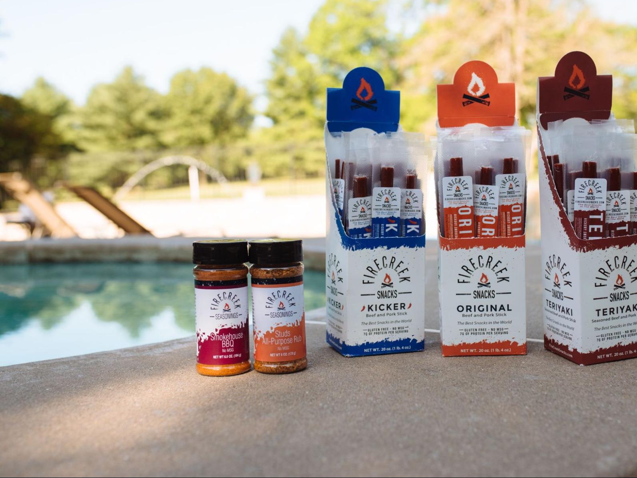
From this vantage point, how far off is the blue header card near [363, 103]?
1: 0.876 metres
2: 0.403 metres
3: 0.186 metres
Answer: 1
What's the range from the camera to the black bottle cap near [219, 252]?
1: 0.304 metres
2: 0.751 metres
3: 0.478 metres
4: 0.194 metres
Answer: 2
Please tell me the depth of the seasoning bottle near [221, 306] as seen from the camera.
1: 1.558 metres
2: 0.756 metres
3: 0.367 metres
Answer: 2
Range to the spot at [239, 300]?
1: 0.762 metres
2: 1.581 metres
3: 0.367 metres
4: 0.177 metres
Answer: 1
